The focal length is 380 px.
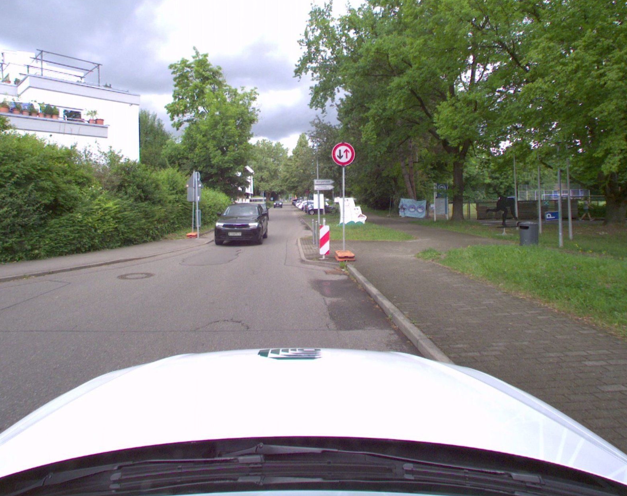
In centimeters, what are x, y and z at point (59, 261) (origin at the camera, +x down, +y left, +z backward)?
(33, 674, -974)

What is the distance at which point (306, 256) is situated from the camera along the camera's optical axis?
10.7 metres

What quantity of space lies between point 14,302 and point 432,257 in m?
8.64

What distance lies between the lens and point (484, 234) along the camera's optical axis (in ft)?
64.4

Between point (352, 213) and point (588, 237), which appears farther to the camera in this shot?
point (352, 213)

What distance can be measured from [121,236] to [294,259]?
6.72m

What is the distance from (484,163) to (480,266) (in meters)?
28.4

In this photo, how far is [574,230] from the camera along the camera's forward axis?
66.1 feet

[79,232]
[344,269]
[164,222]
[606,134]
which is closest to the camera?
[344,269]

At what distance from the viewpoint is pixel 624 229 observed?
2011cm

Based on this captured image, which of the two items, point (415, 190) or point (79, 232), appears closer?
point (79, 232)

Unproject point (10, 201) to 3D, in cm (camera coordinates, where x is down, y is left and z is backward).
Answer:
(-114, 763, -900)

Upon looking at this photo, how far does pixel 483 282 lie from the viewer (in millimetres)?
6721

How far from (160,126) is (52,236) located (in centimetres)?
3034

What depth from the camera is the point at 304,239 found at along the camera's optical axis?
15852 mm

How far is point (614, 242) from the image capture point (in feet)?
53.1

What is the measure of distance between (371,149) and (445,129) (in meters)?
8.30

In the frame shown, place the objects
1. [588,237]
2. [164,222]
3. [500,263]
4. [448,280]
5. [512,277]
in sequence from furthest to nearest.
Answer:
[588,237]
[164,222]
[500,263]
[448,280]
[512,277]

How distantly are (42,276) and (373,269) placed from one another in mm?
7133

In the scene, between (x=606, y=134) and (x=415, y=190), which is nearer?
(x=606, y=134)

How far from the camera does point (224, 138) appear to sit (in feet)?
105

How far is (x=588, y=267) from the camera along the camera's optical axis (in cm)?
619

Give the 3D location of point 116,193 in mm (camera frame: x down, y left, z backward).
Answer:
(-1958, 7219, -13335)
